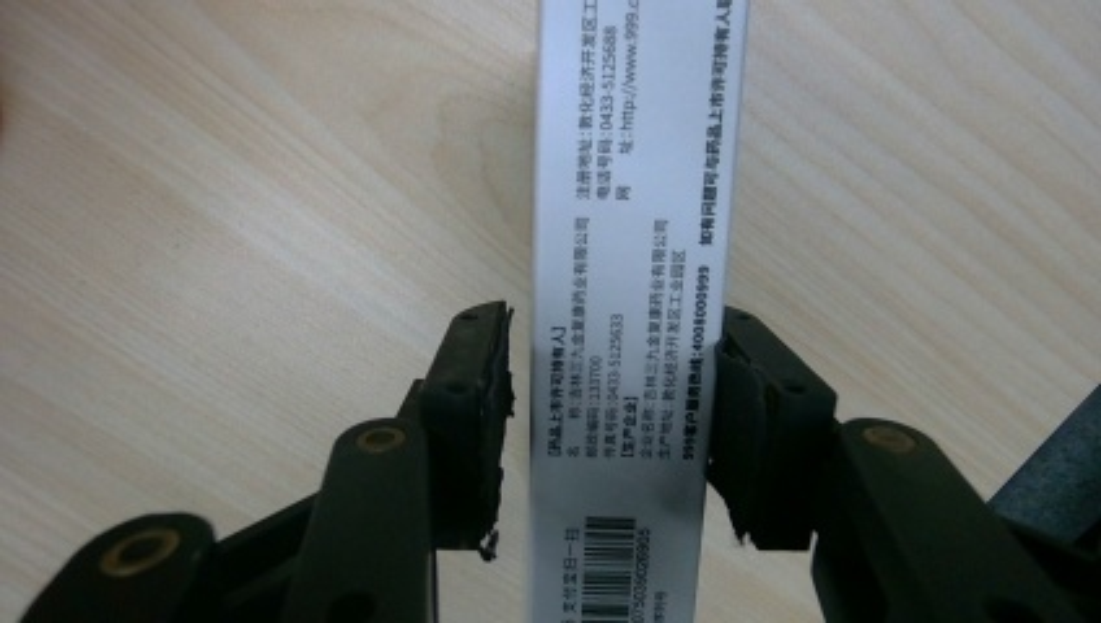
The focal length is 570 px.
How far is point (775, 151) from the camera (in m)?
0.173
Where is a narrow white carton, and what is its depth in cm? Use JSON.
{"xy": [640, 58], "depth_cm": 7.4}
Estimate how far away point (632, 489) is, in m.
0.087
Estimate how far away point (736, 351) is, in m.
0.086
